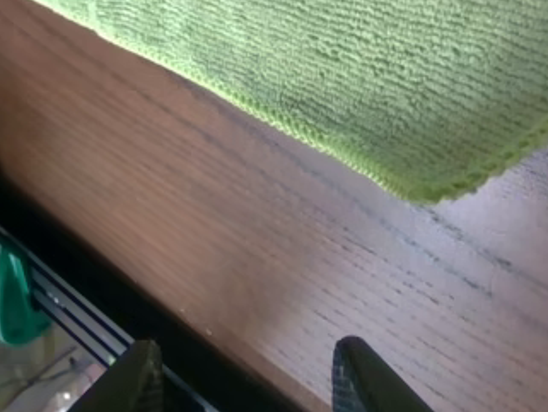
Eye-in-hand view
Along the approach axis, how far is the cloth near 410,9 ahead of the jaws?
Answer:
5 cm
Tell me whether the cloth is left or right of the end effector.
Answer:
Right
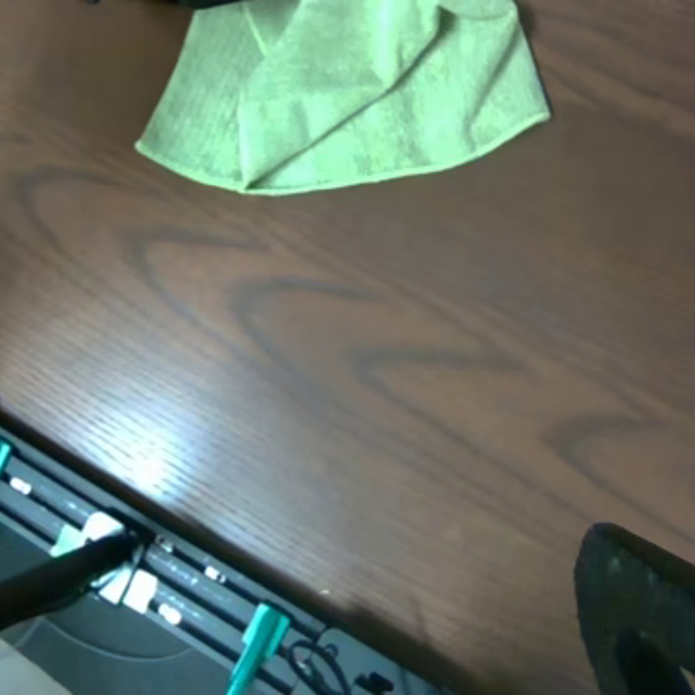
Along the approach axis, how far is the cloth near 333,93 ahead of the jaws?
Answer:
41 cm
Tell me whether the cloth near 333,93 is left or right of the end effector.
Answer:
Right
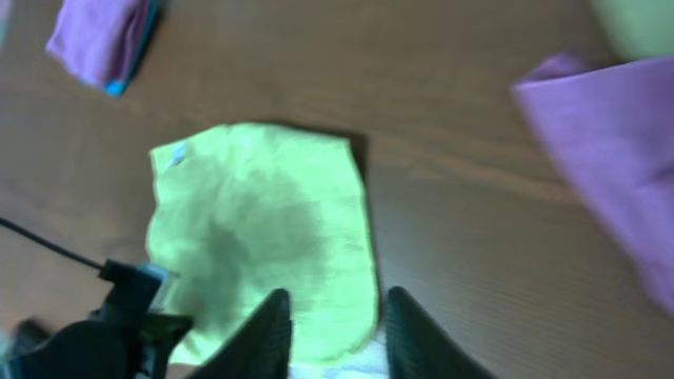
Along the approach axis, how far is the cloth near 258,230 ahead of the jaws?
Answer:
28 cm
Tell me whether the cloth near 258,230 is left or right of the end effector.
Answer:
Left
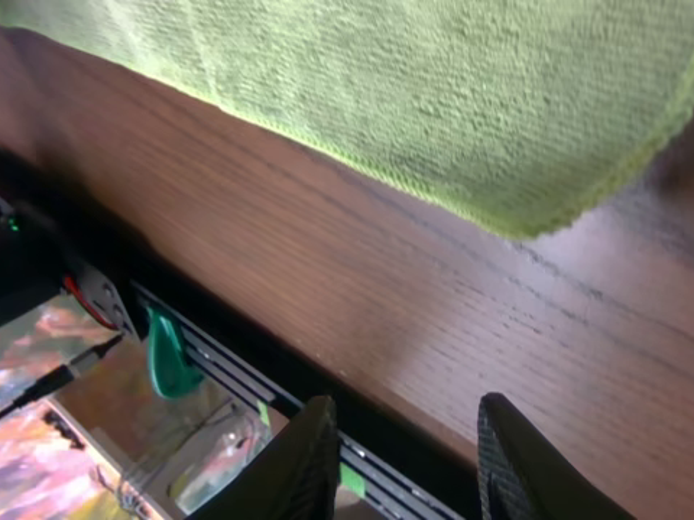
Along the approach axis, how far is the cloth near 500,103 ahead of the jaws?
Answer:
5 cm
Tell me whether the cloth is left or right of the end effector.
Answer:
Right
